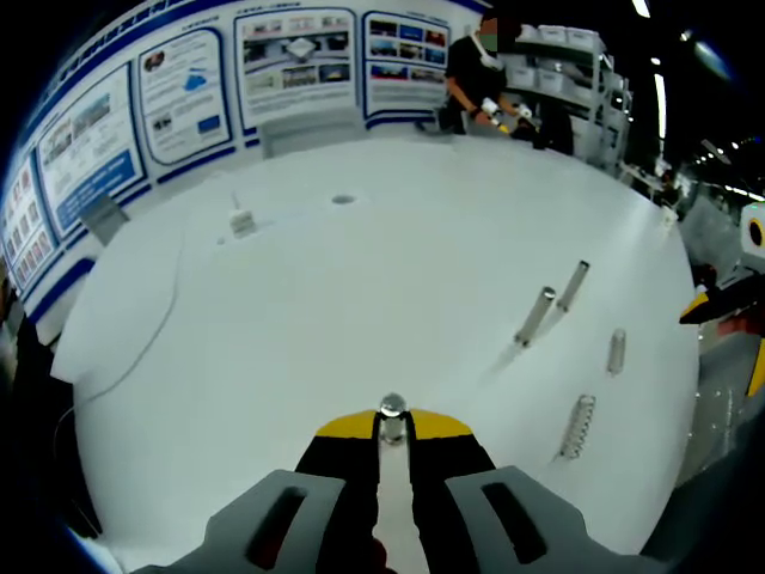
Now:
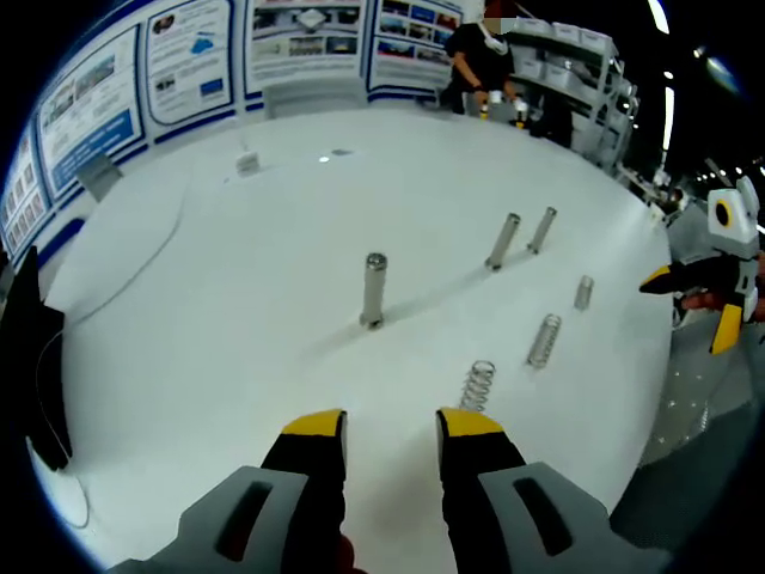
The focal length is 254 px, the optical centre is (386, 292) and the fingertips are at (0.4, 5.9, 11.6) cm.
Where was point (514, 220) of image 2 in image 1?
[548, 295]
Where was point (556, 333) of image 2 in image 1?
[590, 415]
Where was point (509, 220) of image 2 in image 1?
[543, 295]
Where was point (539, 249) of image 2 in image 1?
[569, 305]
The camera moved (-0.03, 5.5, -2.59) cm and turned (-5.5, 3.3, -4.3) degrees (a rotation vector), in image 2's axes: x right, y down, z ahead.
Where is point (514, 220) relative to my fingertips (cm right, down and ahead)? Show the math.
In image 1: (548, 295)
Lens distortion: too large to triangulate
Depth by eye ≈ 18.6 cm
Right of the camera ≈ 10.6 cm
Down from the camera ≈ -6.0 cm
From the fingertips = (right, down, depth) - fingertips = (10.6, -6.0, 18.6) - (0.4, 5.9, 11.6) = (10.2, -11.9, 7.0) cm
Is that point where the fingertips would close? no
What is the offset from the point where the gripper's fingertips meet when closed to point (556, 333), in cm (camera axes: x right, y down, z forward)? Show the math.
In image 1: (590, 415)
Lens distortion: too large to triangulate
Depth by eye ≈ 17.2 cm
Right of the camera ≈ 13.8 cm
Down from the camera ≈ 3.3 cm
From the fingertips = (right, down, depth) - fingertips = (13.8, 3.3, 17.2) - (0.4, 5.9, 11.6) = (13.4, -2.6, 5.6) cm
Is that point where the fingertips would close? no
